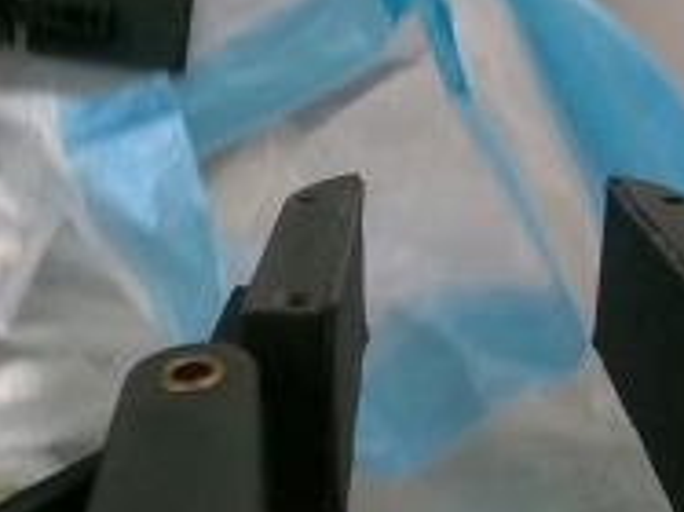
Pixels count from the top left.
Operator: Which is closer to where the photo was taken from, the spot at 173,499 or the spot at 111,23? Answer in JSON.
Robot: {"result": "spot at 173,499"}
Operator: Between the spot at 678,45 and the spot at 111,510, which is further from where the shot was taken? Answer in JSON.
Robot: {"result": "spot at 678,45"}
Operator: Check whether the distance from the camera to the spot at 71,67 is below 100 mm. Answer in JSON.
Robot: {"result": false}
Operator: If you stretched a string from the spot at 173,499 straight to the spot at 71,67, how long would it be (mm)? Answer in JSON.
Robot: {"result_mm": 181}
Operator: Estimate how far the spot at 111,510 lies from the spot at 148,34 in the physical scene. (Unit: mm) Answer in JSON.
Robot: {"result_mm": 172}
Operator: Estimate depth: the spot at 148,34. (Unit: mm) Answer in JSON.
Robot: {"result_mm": 210}
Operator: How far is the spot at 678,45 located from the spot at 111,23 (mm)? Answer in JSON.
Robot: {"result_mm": 1804}
